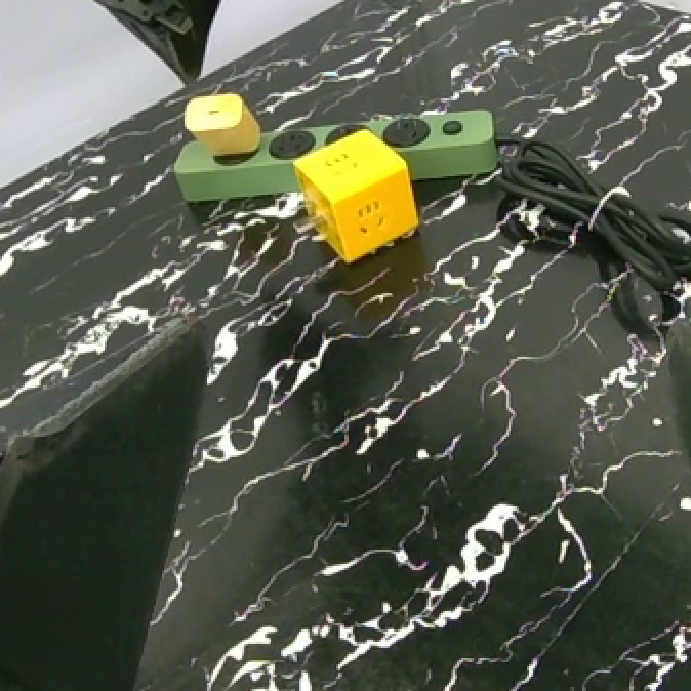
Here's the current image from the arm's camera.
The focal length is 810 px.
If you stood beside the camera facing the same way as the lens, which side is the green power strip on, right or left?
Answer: right
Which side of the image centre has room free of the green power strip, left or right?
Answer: left
